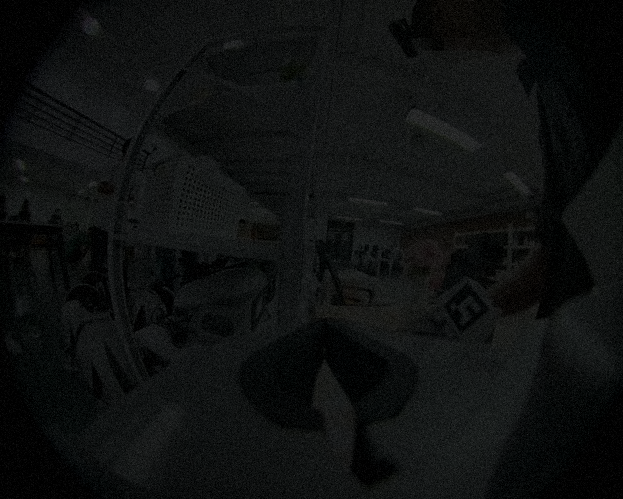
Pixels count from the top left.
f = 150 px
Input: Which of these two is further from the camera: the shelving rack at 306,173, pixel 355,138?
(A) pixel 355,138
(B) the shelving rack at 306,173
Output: A
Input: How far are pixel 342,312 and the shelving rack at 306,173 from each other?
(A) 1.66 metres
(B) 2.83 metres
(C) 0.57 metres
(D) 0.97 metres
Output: C
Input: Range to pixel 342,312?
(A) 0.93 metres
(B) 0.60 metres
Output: B
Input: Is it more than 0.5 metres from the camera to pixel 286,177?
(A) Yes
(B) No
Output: A
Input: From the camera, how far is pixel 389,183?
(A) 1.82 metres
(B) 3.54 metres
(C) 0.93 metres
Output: B
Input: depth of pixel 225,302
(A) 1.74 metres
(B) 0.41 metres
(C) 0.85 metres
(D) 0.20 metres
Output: B
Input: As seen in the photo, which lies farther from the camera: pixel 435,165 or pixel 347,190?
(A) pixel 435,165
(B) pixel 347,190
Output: B
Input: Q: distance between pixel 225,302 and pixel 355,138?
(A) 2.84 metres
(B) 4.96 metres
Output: A
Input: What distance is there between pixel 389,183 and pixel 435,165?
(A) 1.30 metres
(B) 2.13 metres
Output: A
